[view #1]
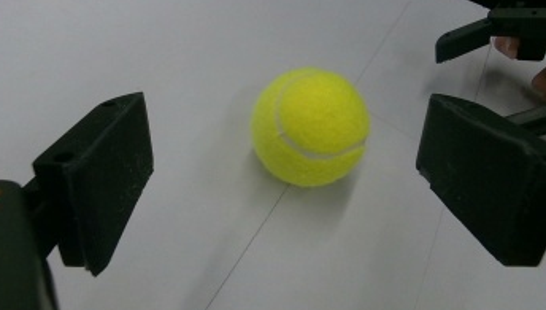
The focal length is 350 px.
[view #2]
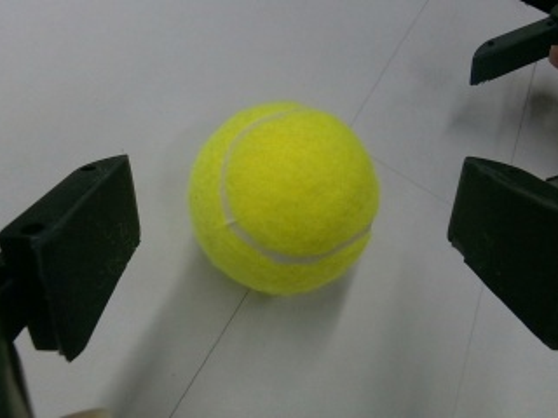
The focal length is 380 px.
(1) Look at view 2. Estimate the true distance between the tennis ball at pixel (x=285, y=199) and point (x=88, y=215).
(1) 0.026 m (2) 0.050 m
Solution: 2
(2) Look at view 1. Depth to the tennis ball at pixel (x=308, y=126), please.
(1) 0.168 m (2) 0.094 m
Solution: 1
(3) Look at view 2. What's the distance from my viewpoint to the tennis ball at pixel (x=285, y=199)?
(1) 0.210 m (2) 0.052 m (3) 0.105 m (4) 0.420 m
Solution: 3
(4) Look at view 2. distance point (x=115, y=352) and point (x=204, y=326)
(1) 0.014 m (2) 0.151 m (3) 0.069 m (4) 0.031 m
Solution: 4
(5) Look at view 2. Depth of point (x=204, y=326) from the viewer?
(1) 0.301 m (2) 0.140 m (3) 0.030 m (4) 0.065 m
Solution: 2
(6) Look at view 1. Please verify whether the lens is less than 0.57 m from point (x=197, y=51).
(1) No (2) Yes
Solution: 2
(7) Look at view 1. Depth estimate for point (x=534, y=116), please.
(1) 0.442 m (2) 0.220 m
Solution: 2
